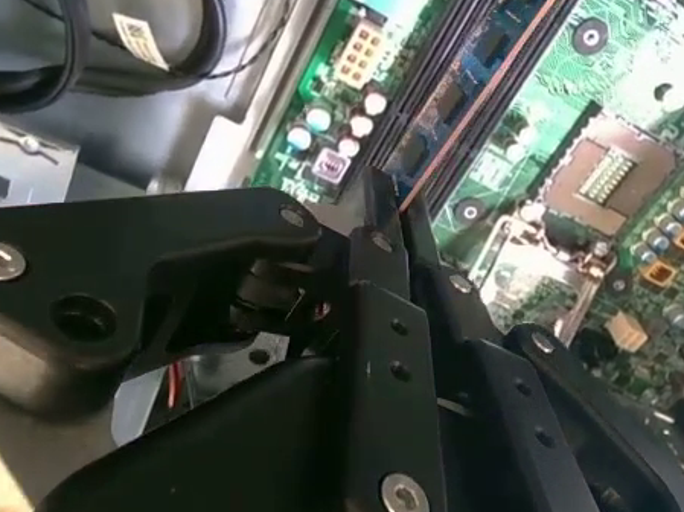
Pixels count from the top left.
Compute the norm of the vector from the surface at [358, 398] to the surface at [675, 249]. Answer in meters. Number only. 0.210
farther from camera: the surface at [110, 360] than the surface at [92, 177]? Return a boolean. False
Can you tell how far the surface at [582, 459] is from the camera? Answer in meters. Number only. 0.097
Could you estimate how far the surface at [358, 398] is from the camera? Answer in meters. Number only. 0.074
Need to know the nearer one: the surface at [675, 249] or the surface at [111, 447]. surface at [111, 447]
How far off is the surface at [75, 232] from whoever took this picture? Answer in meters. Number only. 0.081
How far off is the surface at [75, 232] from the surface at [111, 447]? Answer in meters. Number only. 0.029
